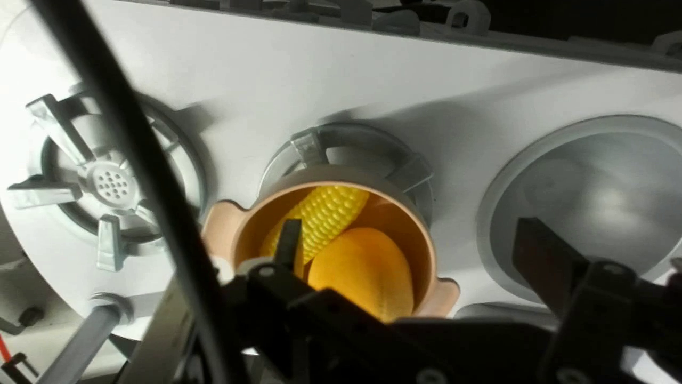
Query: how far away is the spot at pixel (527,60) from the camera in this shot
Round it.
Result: 24 centimetres
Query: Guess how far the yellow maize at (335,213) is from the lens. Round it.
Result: 23 centimetres
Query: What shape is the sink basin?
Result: The sink basin is round.
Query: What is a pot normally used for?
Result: A pot is normally used for cooking food.
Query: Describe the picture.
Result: Seen past a dark gripper, a white toy kitchen top has a grey burner on the left, a round grey basin on the right, and an orange-brown pot in the middle holding yellow corn and a smooth orange-yellow object.
